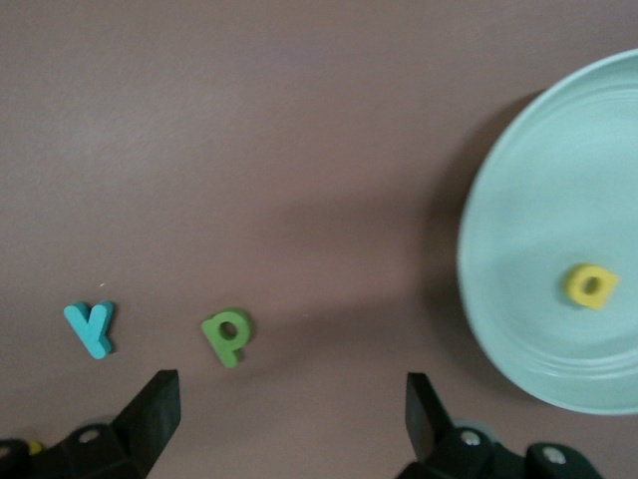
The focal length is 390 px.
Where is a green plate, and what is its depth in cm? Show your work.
Position in the image: (538, 200)
Edge pixels: (547, 91), (547, 401)
Size in the image = 401 - 91 = 310 px
Real size ≈ 17.2 cm
Depth = focal length × real size / size in the image = 390 × 17.2 / 310 = 21.6 cm
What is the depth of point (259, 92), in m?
0.204
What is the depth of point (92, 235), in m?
0.214
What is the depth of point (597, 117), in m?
0.208
